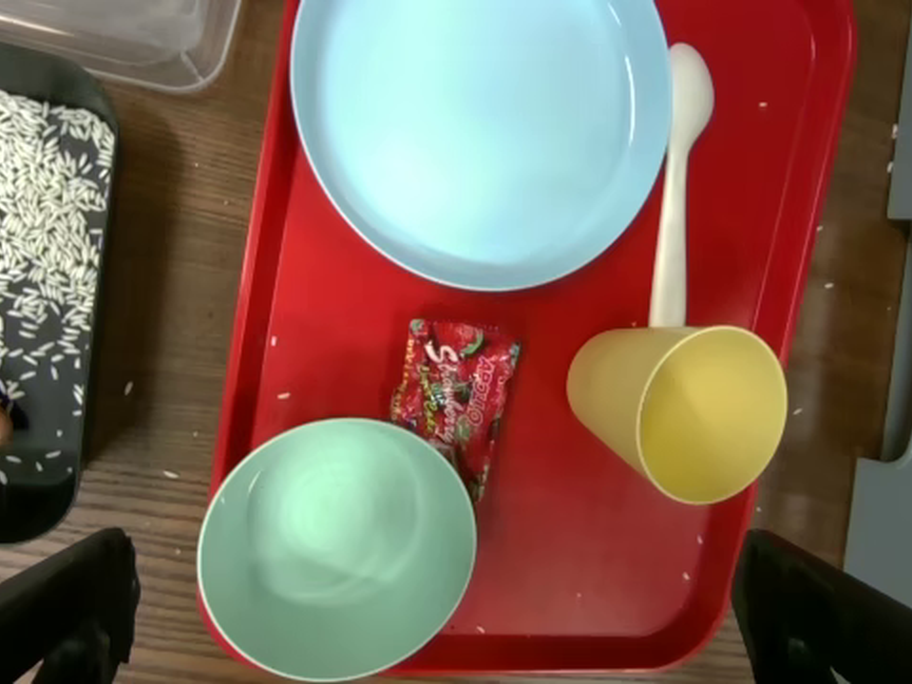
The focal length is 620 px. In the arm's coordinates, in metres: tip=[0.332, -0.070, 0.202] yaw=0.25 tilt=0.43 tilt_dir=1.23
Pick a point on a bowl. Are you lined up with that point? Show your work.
Bowl: pixel (339, 531)
Spot straight below the gripper: (329, 370)
Gap right in the picture ≈ 0.004 m
Gap up in the picture ≈ -0.082 m
Picture right, in the arm's axes = (cos(yaw), sin(yaw)) = (cos(0.25), sin(0.25)) = (0.969, 0.247)
Picture up, in the arm's axes = (-sin(yaw), cos(yaw)) = (-0.247, 0.969)
Move = gap right · picture right + gap up · picture up = 0.004 · (0.969, 0.247) + (-0.082) · (-0.247, 0.969) = (0.024, -0.078) m
Target = tip + move = (0.332, -0.070) + (0.024, -0.078) = (0.356, -0.148) m
Length of the move = √(0.024² + (-0.078)²) = 0.082 m
Lined up (within 0.02 m)? 0.082 ≥ 0.02, so no
